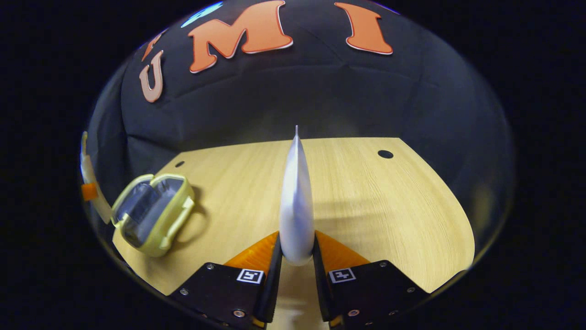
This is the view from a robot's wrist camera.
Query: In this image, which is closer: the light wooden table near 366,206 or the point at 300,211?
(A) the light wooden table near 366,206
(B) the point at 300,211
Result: (B)
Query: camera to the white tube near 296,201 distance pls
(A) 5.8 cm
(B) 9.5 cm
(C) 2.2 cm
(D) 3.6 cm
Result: (B)
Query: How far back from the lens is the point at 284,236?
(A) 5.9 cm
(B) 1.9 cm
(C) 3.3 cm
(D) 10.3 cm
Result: (D)
